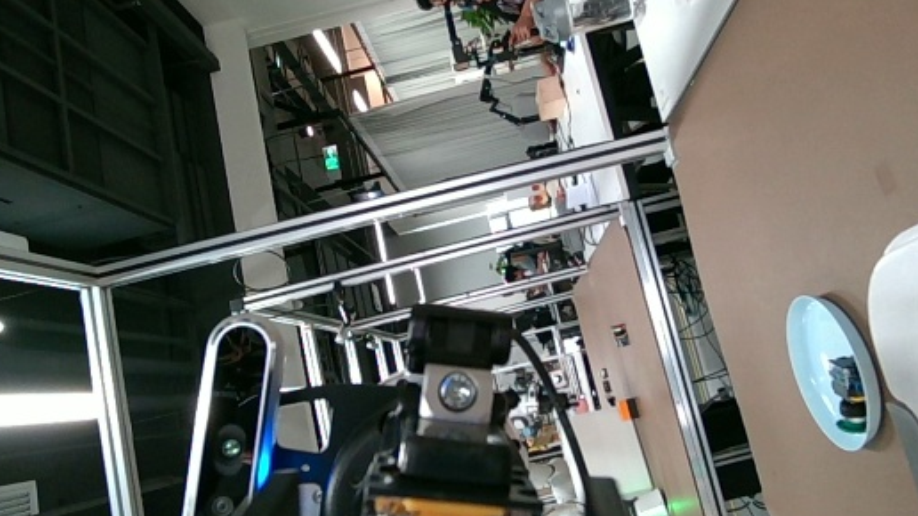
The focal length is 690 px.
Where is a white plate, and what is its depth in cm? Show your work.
Location: (824, 335)
Endpoints: (809, 295), (859, 447)
Apparent size = sqrt((859 - 809)^2 + (447 - 295)^2) = 160 px
Physical size: about 17.6 cm
Depth = focal length * physical size / apparent size = 690 * 17.6 / 160 = 75.9 cm
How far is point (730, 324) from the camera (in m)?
1.217
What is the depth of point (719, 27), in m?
0.937
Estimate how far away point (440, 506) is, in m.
0.136
